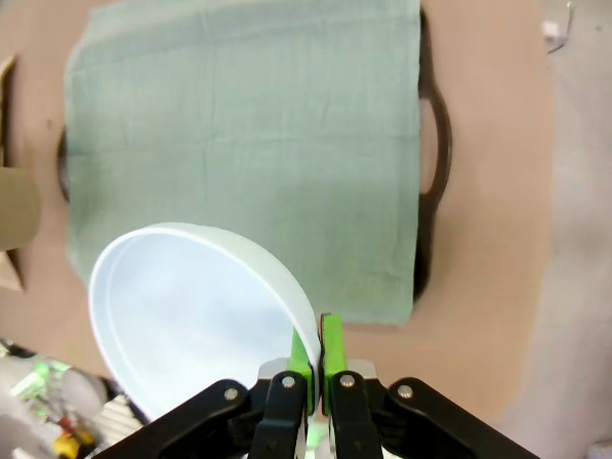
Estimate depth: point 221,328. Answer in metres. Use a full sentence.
Seen from the camera, point 221,328 lies at a depth of 0.172 m.
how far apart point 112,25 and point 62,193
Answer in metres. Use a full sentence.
The direct distance between point 112,25 and point 62,193 works out to 0.223 m.
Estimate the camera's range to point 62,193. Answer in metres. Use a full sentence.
The estimated depth of point 62,193 from the camera is 0.414 m.
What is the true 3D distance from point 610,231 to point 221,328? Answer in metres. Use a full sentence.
The actual distance between point 610,231 and point 221,328 is close to 1.461 m.
